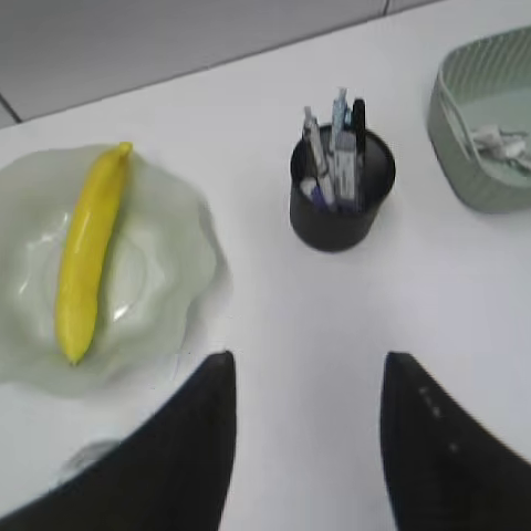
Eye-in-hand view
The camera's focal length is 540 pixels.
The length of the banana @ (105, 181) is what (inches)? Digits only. 6.7
